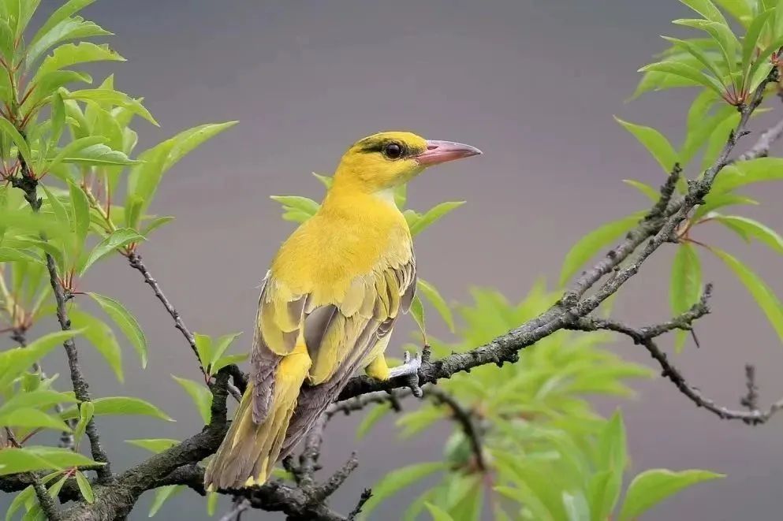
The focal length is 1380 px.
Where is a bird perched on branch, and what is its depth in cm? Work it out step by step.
Position in the image: (330, 305)
Edge pixels: (239, 485), (415, 135)
Apparent span = sqrt((415 - 239)^2 + (485 - 135)^2) = 392 px
Physical span ≈ 21.5 cm
Depth = focal length * physical span / apparent span = 1380 * 21.5 / 392 = 75.7 cm
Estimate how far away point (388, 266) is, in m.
0.789
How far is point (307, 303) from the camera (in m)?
0.747
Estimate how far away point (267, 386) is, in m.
0.678
